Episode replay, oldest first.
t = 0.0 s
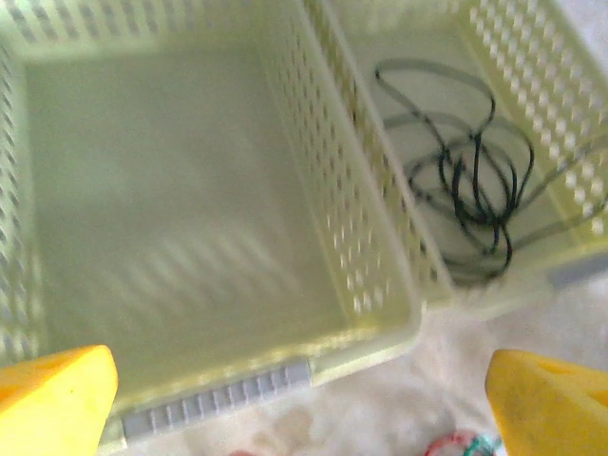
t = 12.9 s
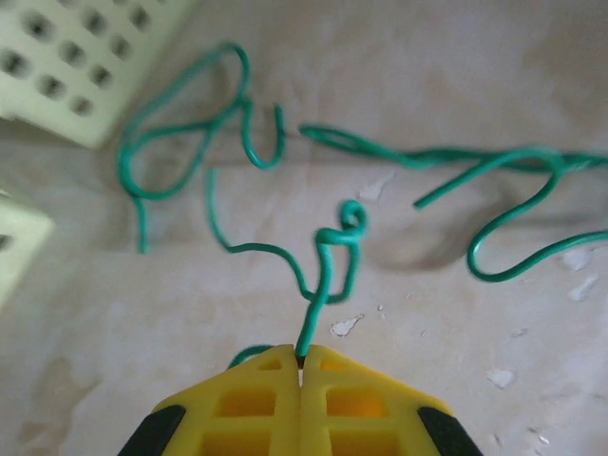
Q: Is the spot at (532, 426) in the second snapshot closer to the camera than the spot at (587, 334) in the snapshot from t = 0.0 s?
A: yes
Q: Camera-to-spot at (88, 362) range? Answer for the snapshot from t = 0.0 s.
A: 8.4 cm
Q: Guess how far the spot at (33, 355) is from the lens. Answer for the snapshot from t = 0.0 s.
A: 20.8 cm
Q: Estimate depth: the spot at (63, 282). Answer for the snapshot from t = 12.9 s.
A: 16.7 cm
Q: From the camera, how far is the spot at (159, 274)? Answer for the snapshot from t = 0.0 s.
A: 24.8 cm
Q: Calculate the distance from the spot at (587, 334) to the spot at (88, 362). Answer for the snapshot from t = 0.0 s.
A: 35.6 cm
